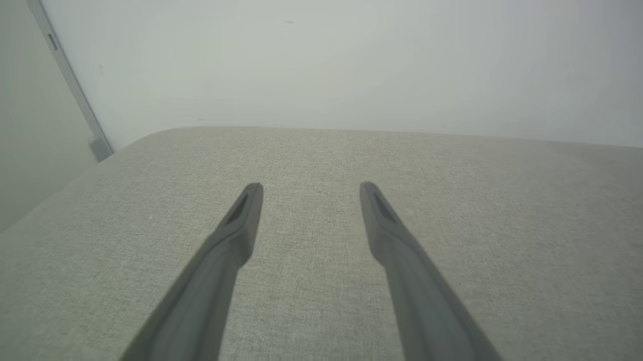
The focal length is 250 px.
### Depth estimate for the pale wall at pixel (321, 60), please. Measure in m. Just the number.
0.556

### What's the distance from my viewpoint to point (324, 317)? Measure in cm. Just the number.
17.0

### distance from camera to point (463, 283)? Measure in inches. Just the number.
7.3

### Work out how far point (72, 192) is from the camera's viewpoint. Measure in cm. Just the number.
30.9

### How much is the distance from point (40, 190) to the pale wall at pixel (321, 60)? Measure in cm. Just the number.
76.3

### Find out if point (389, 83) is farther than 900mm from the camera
no

